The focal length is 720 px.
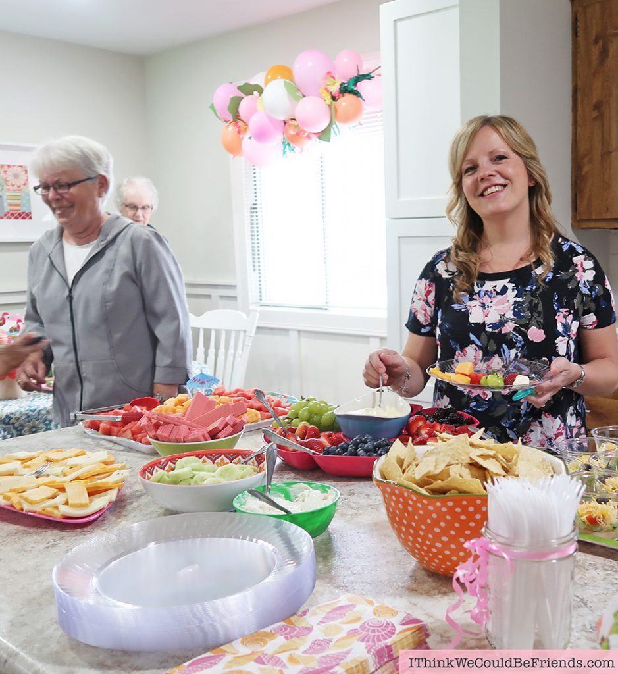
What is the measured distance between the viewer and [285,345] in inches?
201

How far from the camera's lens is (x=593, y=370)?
1.77m

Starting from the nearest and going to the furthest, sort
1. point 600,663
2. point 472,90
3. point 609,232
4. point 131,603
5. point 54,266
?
point 600,663 < point 131,603 < point 54,266 < point 472,90 < point 609,232

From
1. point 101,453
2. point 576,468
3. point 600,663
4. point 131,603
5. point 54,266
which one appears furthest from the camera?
point 54,266

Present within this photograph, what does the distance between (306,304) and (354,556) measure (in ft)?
12.9

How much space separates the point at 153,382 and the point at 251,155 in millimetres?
2185

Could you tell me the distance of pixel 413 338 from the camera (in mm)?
2051

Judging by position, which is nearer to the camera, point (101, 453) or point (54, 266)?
point (101, 453)

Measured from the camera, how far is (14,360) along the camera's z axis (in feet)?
6.29

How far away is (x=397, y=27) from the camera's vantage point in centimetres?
316

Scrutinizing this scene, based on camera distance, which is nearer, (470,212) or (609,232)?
(470,212)

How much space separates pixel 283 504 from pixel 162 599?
0.28 metres

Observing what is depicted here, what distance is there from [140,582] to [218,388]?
47.1 inches

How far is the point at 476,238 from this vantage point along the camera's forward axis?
6.55 ft

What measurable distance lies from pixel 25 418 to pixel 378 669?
7.87ft

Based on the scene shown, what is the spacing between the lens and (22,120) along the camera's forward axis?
499cm

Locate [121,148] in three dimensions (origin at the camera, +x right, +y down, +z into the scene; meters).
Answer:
(-1.45, -1.46, 5.58)

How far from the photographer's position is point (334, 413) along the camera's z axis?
1587mm

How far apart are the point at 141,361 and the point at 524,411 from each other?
4.06ft

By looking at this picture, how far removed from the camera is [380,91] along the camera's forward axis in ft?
12.5

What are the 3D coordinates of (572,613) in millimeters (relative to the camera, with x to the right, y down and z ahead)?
(310, 325, 849)

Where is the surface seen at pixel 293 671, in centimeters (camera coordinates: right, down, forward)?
(-2, 35, 75)

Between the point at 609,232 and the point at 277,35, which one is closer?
the point at 609,232
